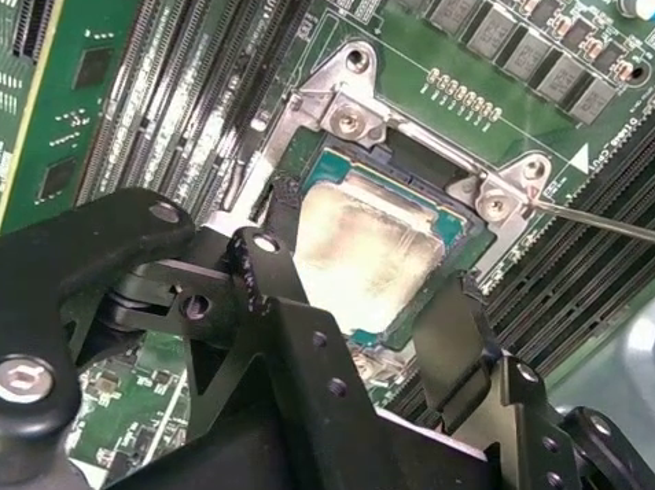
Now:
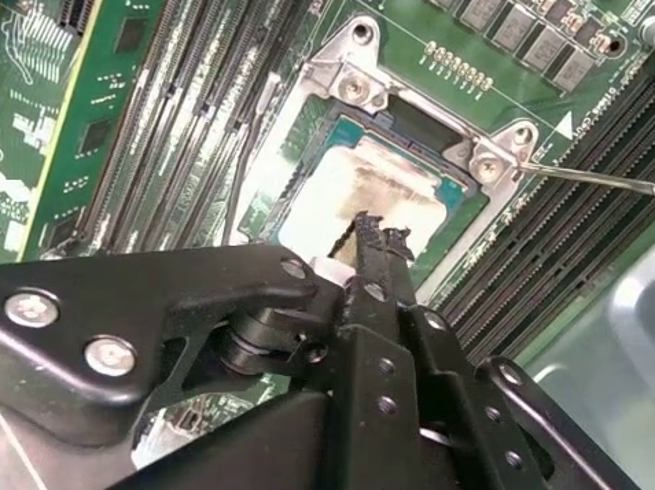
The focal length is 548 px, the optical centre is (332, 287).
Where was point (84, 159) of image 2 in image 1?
[46, 204]
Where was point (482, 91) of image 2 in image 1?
[490, 122]
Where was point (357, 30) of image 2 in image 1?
[351, 57]
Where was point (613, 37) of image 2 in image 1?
[635, 64]
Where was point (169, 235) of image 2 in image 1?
hidden
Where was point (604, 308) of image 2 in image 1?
[618, 348]
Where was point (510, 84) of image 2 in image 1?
[520, 115]
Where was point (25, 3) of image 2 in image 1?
out of view
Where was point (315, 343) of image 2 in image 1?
moved
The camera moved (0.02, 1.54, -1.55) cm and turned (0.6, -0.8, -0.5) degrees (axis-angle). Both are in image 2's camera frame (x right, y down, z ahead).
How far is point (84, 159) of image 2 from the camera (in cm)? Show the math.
In image 1: (46, 204)
Lens distortion: small
With the camera's turn undone = (46, 204) rotated by (-0.6, 0.8, 0.5) degrees = (57, 208)
Disparity in y = 208 - 159 = 49 px
Pixels from centre = 208 - 287 = -79 px
Depth = (focal length · move down - pixels from centre · move ahead) / disparity = (548 · 1.54 - (-79) · (-1.55)) / 49 = (843.92 - 122.45) / 49 = 721.47 / 49 = 14.7 cm
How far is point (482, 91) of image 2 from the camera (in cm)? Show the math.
In image 1: (490, 122)
Lens distortion: small
With the camera's turn undone = (490, 122) rotated by (-0.6, 0.8, 0.5) degrees = (499, 129)
Disparity in y = 129 - 91 = 38 px
Pixels from centre = 129 - 287 = -158 px
Depth = (focal length · move down - pixels from centre · move ahead) / disparity = (548 · 1.54 - (-158) · (-1.55)) / 38 = (843.92 - 244.9) / 38 = 599.02 / 38 = 15.8 cm
